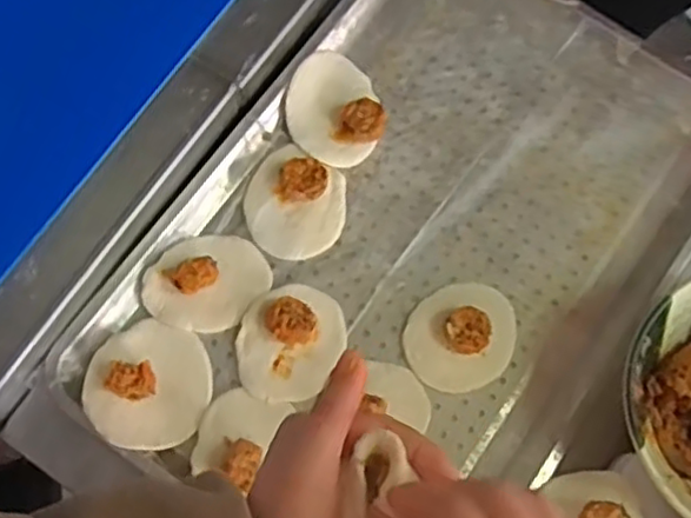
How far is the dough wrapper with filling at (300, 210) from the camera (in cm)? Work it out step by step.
Opposite edges: (290, 143), (290, 261)
True size ≈ 10.4 cm
Apparent size = 261 - 143 = 118 px
Focal length ≈ 760 px
Distance from the camera = focal length · true size / apparent size = 760 · 10.4 / 118 = 67.0 cm
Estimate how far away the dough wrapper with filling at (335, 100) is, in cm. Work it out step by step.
Opposite edges: (334, 51), (334, 168)
True size ≈ 10.8 cm
Apparent size = 168 - 51 = 117 px
Distance from the camera = focal length · true size / apparent size = 760 · 10.8 / 117 = 70.2 cm
